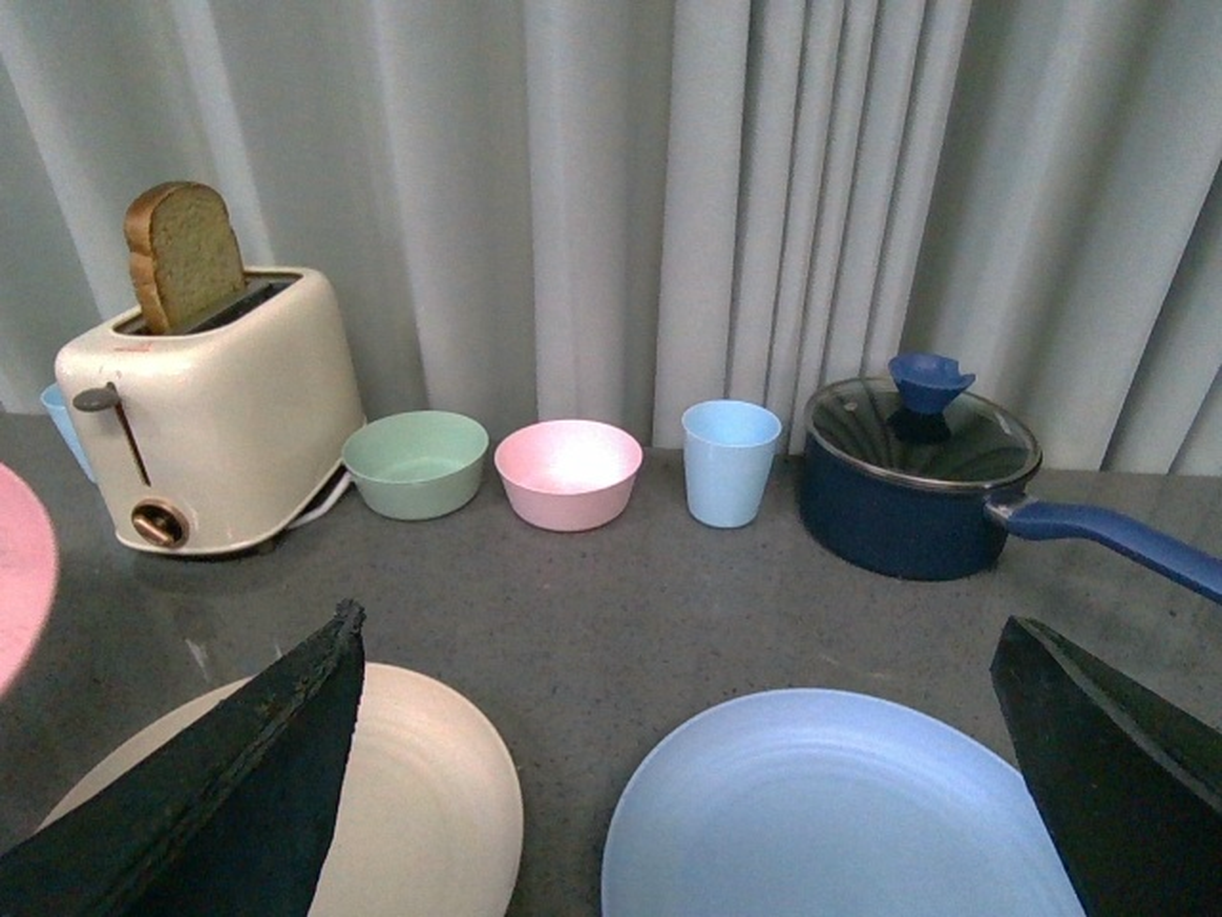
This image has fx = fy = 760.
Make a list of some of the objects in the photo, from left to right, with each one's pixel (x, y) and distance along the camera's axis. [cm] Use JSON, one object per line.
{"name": "pink plate", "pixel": [29, 564], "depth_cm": 33.5}
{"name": "bread slice", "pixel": [186, 256], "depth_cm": 55.6}
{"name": "cream toaster", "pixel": [212, 434], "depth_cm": 50.8}
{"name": "green bowl", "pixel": [417, 465], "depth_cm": 67.7}
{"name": "beige plate", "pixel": [430, 820], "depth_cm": 37.2}
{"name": "pink bowl", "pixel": [569, 474], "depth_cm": 65.7}
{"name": "light blue cup", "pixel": [730, 446], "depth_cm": 55.4}
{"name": "light blue plate", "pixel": [785, 803], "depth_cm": 38.5}
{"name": "dark blue saucepan", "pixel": [911, 474], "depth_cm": 50.5}
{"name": "glass pot lid", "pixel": [917, 426], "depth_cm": 56.2}

